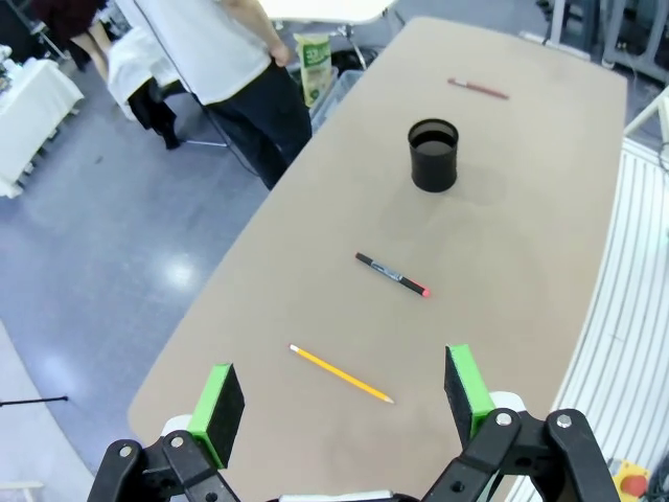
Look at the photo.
Query: What is the true 3D distance from pixel (598, 363) to pixel (447, 222)? Use centimeters.
Result: 39.6 centimeters.
Query: Camera distance of pixel (560, 450)? Use centimeters.
Result: 7.8 centimeters.
Query: Measure the straight-line distance from pixel (145, 363) to pixel (121, 396). Use centimeters.
Result: 23.8 centimeters.
Query: From this vantage point, how far off is pixel (476, 228)? Use centimeters.
Result: 59.8 centimeters.
Query: Given pixel (121, 396) and pixel (637, 450), return the one farther from the camera.
Result: Pixel (121, 396).
Query: Give me the range from the camera to pixel (598, 363). Use centimeters.
Result: 56.9 centimeters.
Query: Could you check if pixel (145, 363) is closer to the camera than 70 centimeters? (yes/no)
Result: No.
Query: Compute the depth of pixel (447, 222) in camera coordinates. Use centimeters.
Result: 61.5 centimeters.
